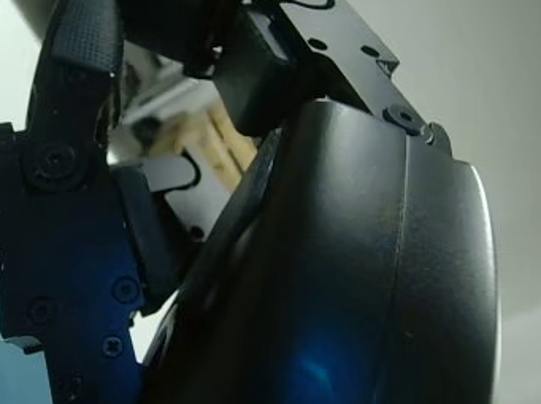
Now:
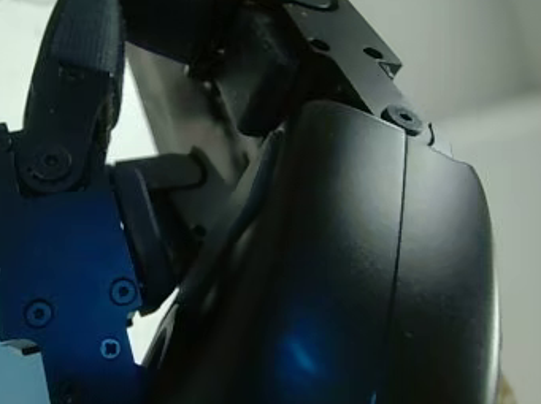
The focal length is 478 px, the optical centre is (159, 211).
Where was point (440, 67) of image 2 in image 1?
out of view
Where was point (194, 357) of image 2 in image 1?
on the gripper
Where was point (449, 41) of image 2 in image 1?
out of view
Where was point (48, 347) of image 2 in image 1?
on the gripper
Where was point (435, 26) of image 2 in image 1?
out of view
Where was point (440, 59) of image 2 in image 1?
out of view
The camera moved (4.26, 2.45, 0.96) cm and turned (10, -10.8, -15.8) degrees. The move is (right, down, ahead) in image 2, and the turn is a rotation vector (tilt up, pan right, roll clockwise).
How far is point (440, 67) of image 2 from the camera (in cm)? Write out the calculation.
In image 1: out of view, so can't triangulate
Estimated depth ≈ 336.1 cm
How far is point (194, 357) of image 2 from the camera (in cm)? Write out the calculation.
In image 1: it moves with the camera, so can't triangulate
Estimated depth ≈ 6.3 cm
